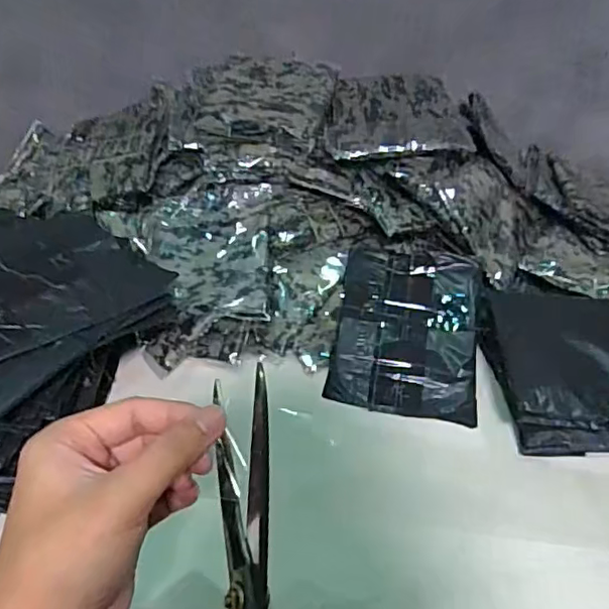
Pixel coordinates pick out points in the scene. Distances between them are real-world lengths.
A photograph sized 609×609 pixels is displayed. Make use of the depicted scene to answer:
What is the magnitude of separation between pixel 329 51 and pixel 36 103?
0.38 metres

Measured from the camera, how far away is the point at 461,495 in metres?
0.45

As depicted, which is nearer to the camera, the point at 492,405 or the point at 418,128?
the point at 492,405

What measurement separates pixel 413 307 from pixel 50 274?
0.32m

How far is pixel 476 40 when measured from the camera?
0.66 m

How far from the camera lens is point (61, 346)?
0.43 meters

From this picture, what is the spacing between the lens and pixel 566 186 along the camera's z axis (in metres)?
0.64

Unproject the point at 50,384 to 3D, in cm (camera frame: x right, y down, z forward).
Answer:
(-17.9, 5.7, 42.2)

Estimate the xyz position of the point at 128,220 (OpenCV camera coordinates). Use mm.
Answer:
(-192, -92, 652)

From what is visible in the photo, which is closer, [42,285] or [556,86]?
[42,285]

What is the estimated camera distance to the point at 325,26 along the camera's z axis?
0.68 meters

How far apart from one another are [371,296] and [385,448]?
0.486 ft

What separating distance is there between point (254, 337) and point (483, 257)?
0.773 feet

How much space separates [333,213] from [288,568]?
1.149 feet

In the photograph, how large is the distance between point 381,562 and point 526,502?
0.12 metres

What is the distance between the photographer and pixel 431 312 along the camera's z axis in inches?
21.99

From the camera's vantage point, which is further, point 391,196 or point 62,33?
point 62,33

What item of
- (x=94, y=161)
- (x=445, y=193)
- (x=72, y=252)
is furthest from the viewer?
(x=94, y=161)

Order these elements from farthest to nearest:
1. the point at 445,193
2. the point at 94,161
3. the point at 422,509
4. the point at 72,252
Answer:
the point at 94,161
the point at 445,193
the point at 72,252
the point at 422,509

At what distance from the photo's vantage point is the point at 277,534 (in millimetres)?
422

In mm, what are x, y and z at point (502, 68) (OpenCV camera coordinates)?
(225, -269, 679)

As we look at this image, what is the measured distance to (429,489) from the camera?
1.500 feet

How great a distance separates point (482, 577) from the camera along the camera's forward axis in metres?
0.41
